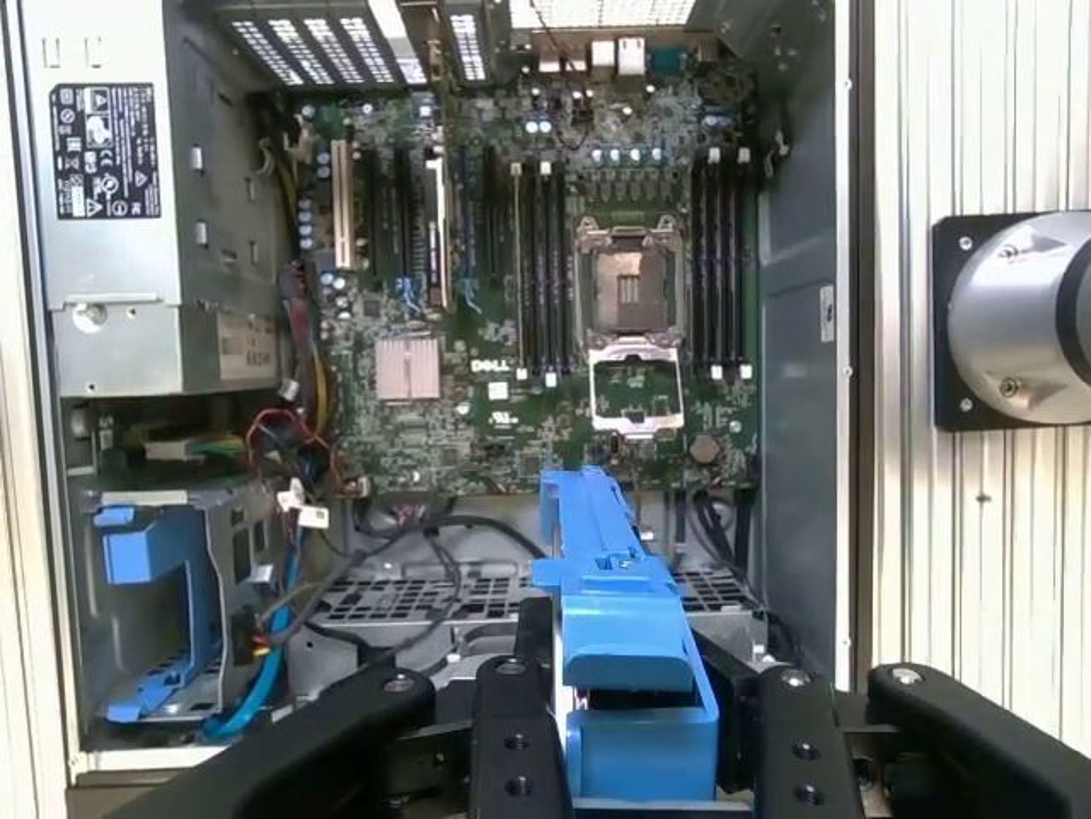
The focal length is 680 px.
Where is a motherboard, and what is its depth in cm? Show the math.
Position in the image: (529, 251)
Edges: (322, 291), (752, 269)
Span in the image = sqrt((752 - 322)^2 + (291 - 269)^2) = 431 px
Actual span ≈ 30.5 cm
Depth = focal length * actual span / span in the image = 680 * 30.5 / 431 = 48.1 cm
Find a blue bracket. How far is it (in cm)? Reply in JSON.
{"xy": [626, 638], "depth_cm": 11.1}
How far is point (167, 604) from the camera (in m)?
0.416
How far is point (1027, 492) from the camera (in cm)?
52.7
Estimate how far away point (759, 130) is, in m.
0.467
